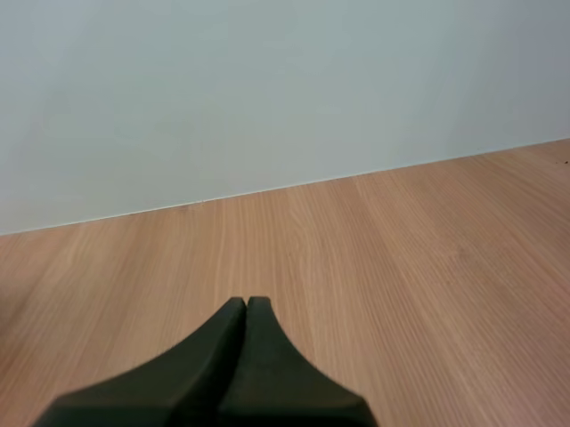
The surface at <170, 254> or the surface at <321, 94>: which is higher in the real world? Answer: surface at <321, 94>
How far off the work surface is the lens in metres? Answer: 0.221
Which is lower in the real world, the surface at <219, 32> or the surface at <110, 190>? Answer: surface at <110, 190>
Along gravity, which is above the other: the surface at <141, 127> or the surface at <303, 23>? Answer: surface at <303, 23>
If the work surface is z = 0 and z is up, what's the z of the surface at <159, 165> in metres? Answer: 0.058
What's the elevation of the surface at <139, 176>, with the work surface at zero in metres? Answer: 0.049
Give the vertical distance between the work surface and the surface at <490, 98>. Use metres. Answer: 0.070
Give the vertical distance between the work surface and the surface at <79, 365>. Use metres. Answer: 0.000
